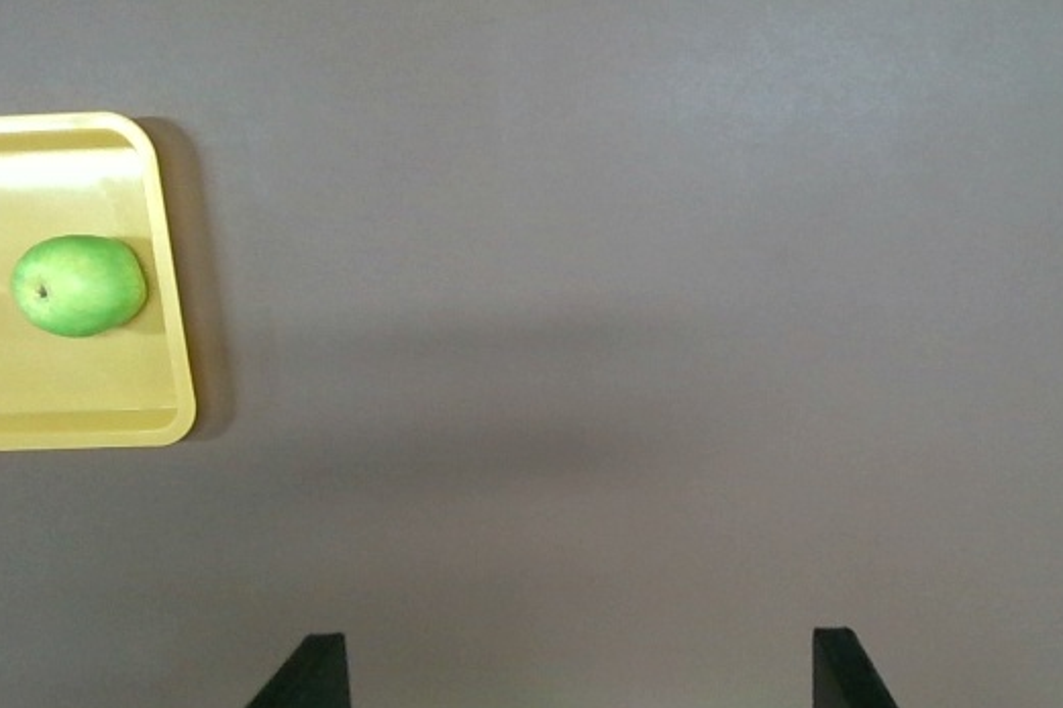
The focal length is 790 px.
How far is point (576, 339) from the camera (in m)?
0.64
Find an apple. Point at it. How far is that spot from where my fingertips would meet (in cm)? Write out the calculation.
Where the fingertips would meet: pixel (581, 645), depth ≈ 16.4 cm
Apple: pixel (76, 284), depth ≈ 57.5 cm
Forward = object depth − fingertip depth = 57.5 − 16.4 = 41.1 cm
Right of the fingertips ≈ -39.9 cm
Down from the fingertips ≈ -11.4 cm
Distance = √(forward² + right² + down²) = √(41.1² + (-39.9)² + (-11.4)²) = 58.4 cm
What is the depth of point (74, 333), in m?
0.59
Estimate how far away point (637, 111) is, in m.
0.60
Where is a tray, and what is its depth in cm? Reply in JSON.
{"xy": [100, 417], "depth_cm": 66.1}
